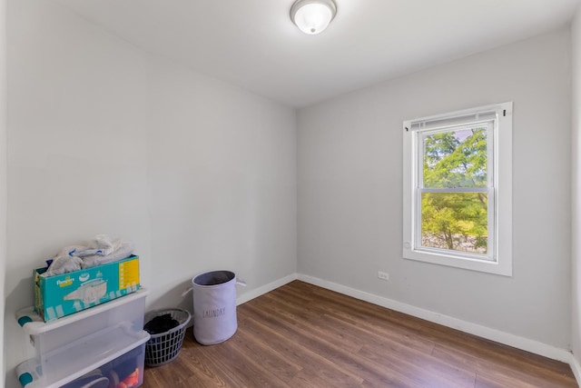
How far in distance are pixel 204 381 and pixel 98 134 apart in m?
1.87

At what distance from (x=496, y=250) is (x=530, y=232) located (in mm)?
283

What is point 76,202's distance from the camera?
1654mm

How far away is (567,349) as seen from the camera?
69.5 inches

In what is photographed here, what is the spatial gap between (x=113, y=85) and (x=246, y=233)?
1.80 m

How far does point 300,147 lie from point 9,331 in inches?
119

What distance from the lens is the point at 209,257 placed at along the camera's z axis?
2465mm

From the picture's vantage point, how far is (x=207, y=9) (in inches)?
63.4

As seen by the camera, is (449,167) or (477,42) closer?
(477,42)

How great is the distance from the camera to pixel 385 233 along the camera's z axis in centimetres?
265

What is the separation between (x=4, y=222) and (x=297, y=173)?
272 cm

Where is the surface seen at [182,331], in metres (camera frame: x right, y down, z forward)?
(-0.83, 1.05, 1.88)

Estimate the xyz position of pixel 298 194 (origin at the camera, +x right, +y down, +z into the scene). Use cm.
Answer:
(11, 1, 345)

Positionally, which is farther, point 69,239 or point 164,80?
point 164,80

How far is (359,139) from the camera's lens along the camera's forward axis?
2.82 meters

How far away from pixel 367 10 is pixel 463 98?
121cm

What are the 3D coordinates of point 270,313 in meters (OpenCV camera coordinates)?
(-0.21, 1.23, 2.52)

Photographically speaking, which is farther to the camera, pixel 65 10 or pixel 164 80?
pixel 164 80

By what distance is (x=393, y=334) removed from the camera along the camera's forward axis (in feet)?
7.04

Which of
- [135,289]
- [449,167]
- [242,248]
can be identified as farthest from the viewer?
[242,248]

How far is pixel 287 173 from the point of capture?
333cm

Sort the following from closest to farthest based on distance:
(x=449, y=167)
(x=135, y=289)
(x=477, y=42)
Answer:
(x=135, y=289)
(x=477, y=42)
(x=449, y=167)

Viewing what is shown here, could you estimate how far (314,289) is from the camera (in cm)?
313
